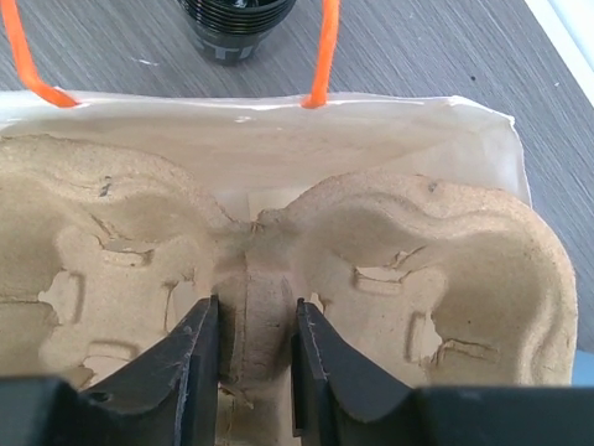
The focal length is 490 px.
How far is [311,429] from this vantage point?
0.272 feet

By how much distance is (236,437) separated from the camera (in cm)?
13.0

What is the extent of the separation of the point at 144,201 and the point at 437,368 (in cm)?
11.9

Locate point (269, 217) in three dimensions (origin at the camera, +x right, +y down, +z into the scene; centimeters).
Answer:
(-0.8, -0.2, 14.1)

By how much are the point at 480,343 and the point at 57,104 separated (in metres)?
0.157

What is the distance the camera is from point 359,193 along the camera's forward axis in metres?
0.144

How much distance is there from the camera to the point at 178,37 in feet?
1.348

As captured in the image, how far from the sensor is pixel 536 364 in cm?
15.2

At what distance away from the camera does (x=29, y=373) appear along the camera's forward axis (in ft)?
0.544

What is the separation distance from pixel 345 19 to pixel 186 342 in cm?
40.6

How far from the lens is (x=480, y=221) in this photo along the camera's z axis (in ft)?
0.494

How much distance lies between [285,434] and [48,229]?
0.108 m

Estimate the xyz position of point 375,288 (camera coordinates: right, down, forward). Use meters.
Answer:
(0.028, 0.024, 0.177)

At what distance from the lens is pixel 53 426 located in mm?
33

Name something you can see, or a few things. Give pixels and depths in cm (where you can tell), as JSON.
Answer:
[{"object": "pulp carrier", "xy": [432, 276], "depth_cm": 17.7}, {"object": "orange handle", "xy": [326, 27]}]

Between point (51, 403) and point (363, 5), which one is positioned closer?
point (51, 403)

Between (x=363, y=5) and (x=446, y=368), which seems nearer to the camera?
(x=446, y=368)

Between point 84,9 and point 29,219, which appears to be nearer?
point 29,219
